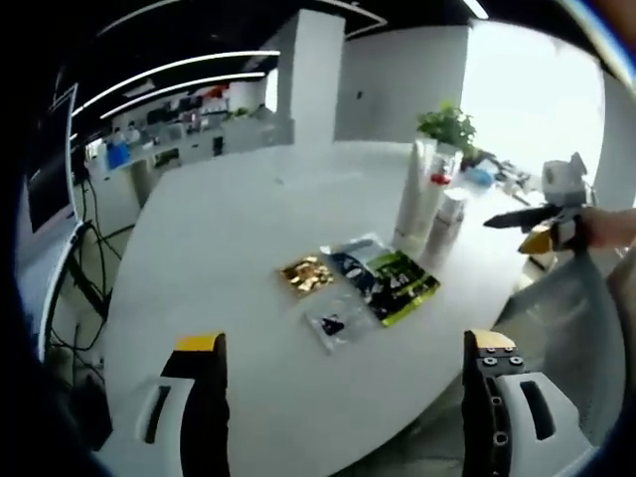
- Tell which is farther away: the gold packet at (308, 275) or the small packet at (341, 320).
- The gold packet.
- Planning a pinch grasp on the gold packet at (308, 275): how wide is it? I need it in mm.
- 59mm.
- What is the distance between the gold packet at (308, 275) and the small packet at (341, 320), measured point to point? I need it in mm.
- 83mm.
